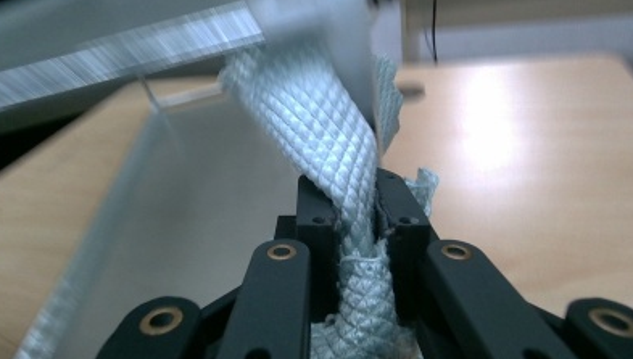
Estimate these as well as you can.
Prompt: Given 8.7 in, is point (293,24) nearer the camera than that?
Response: Yes.

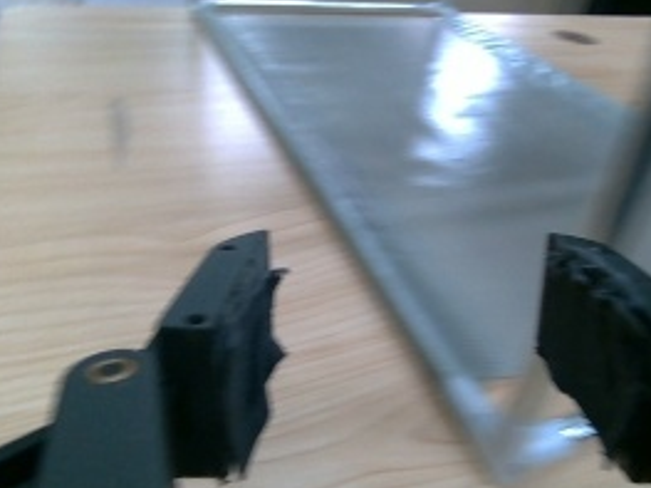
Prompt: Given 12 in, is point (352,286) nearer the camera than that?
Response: Yes.

